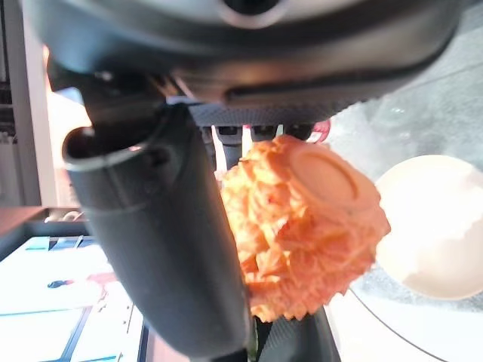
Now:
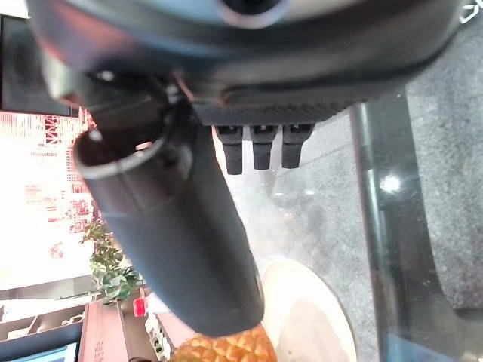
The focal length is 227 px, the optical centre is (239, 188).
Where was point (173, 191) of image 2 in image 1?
on the gripper
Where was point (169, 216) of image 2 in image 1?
on the gripper
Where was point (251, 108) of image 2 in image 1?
on the gripper
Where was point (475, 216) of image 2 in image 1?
out of view
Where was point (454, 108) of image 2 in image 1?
out of view
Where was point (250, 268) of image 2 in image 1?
on the gripper
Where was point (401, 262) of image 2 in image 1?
out of view
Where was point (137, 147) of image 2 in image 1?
moved
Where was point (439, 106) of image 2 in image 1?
out of view
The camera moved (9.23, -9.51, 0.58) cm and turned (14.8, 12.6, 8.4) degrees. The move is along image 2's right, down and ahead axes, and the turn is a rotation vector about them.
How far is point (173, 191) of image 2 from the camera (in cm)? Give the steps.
Same point in image 1: it moves with the camera, so can't triangulate
Depth ~ 5.3 cm
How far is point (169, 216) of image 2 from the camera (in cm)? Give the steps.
Same point in image 1: it moves with the camera, so can't triangulate
Depth ~ 5.5 cm
